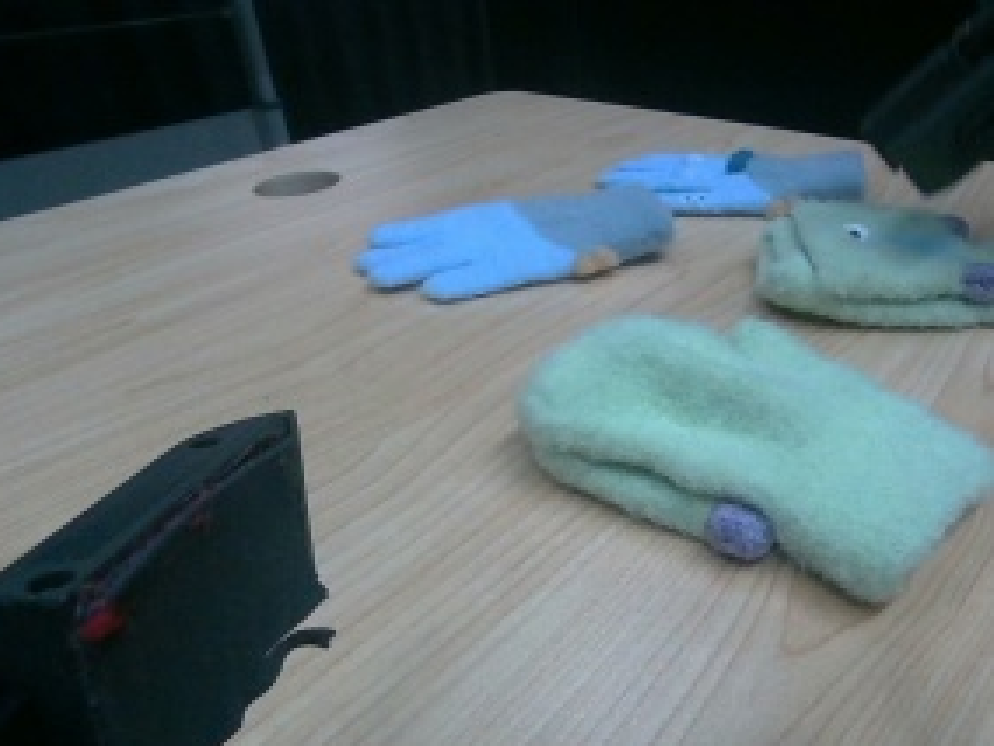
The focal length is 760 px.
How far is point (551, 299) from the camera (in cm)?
30.3
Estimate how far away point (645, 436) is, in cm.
18.9
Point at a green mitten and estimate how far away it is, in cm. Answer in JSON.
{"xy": [726, 432], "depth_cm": 19.0}
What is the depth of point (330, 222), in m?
0.390
